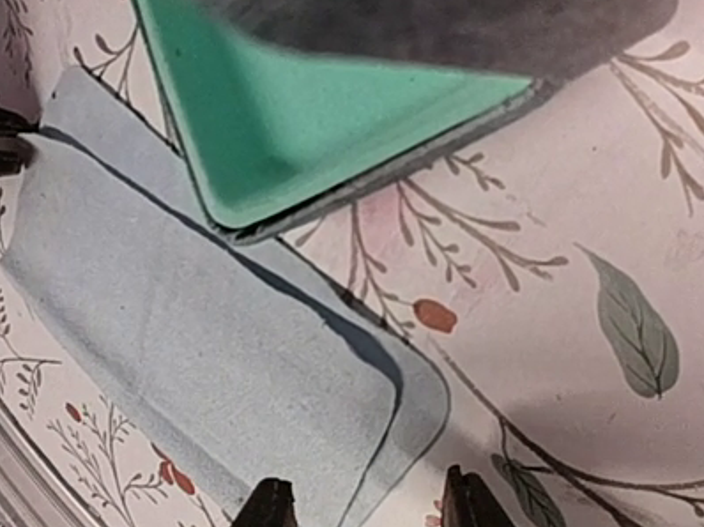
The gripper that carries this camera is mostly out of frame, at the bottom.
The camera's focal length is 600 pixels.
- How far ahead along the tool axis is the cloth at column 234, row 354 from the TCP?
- Roughly 4.0 centimeters.
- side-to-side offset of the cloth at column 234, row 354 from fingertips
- 2.9 centimeters left.
